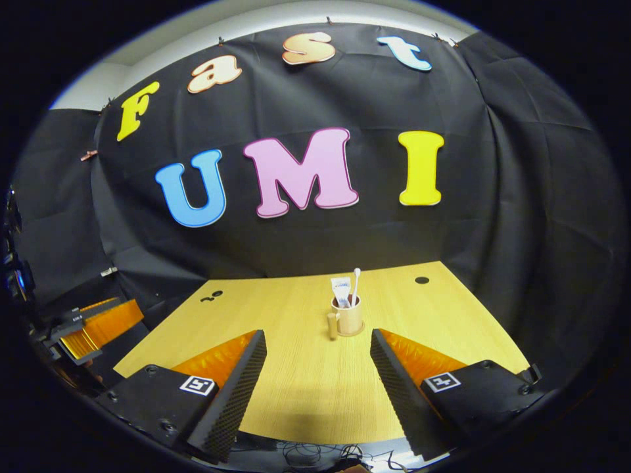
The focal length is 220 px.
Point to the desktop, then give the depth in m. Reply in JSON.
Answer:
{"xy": [300, 381], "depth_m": 0.355}

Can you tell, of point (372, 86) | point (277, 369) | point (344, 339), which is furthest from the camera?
point (372, 86)

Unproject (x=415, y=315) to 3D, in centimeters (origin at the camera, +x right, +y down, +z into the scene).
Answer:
(28.7, 25.2, 51.9)

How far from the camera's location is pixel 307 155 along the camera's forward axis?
63.6 cm

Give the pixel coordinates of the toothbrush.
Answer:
(357, 274)

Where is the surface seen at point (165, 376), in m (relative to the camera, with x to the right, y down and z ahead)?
(-0.070, 0.073, 0.057)

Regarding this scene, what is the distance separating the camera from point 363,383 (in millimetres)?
327

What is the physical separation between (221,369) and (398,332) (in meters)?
0.510

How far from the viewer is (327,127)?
597 mm

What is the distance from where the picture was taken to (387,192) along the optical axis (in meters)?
0.681

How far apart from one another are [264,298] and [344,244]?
0.377 metres

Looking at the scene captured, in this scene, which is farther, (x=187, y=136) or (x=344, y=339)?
(x=187, y=136)

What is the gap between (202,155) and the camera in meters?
0.631

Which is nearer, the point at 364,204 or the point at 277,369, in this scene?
the point at 277,369

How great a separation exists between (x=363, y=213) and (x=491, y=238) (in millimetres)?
560

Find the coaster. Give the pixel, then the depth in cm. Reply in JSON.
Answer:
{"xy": [350, 334], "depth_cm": 49.8}

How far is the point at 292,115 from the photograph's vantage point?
58.1 centimetres

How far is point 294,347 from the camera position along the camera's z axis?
1.551 feet

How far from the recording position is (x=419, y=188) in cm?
66.3

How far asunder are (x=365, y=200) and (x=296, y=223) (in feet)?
0.851
